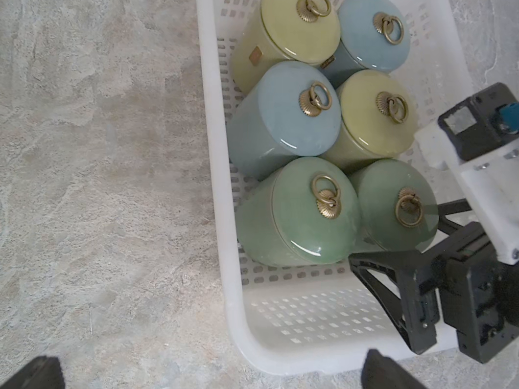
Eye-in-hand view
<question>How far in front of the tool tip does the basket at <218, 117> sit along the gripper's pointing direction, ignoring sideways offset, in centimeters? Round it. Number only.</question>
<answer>16</answer>
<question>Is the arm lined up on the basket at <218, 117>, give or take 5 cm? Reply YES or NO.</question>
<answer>YES</answer>
